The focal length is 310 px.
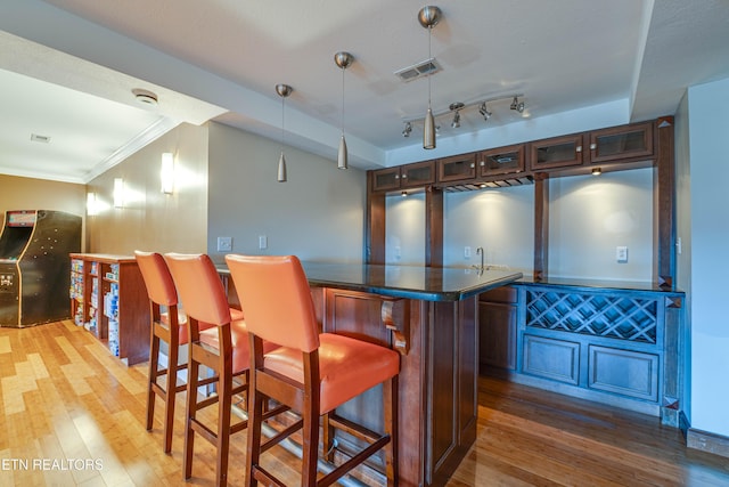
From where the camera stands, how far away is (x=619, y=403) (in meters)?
2.31

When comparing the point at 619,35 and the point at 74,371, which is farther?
the point at 74,371

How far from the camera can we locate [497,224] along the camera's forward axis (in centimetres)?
346

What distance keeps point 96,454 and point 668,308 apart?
368cm

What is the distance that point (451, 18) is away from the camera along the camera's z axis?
1.69 metres

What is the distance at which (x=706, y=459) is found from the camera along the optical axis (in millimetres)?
1745

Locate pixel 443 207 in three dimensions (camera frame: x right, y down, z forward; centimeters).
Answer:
(97, -45, 379)

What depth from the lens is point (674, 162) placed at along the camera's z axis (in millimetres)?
2291

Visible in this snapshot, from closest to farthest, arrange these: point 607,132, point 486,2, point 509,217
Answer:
point 486,2 < point 607,132 < point 509,217

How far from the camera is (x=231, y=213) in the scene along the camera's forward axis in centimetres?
267

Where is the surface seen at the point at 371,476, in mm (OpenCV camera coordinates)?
(36, 1123, 1495)

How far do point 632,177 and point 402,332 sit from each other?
109 inches

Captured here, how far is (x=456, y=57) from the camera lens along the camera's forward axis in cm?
204

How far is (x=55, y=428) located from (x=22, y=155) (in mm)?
4581

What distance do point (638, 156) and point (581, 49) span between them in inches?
41.9

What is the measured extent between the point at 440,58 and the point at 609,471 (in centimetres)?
259

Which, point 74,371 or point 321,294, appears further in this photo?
point 74,371

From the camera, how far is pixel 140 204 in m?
3.67

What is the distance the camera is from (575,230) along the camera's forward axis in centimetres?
297

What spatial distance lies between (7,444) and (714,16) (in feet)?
13.9

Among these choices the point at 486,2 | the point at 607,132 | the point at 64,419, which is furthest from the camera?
the point at 607,132

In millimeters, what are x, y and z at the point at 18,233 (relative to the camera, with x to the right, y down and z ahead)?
(-5302, -157, 4746)
